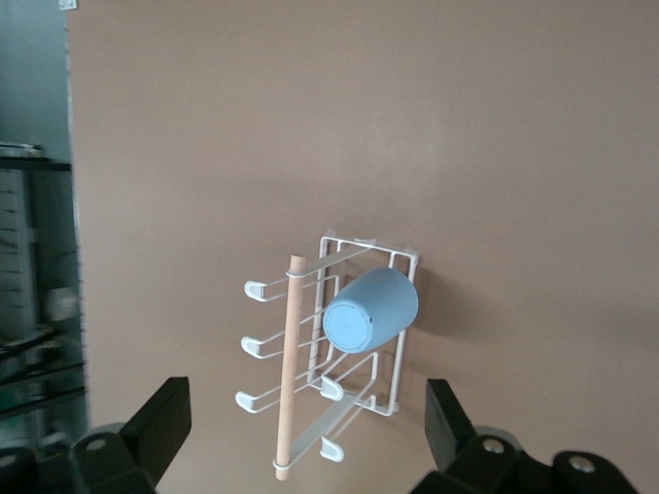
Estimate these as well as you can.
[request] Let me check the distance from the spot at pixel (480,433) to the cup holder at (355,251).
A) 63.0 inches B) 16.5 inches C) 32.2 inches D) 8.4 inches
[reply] B
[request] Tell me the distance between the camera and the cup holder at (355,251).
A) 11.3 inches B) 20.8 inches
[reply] B
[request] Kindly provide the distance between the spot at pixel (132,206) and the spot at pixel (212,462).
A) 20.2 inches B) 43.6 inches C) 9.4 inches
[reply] A
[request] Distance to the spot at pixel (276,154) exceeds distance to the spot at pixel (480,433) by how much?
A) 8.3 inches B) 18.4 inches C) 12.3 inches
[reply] B
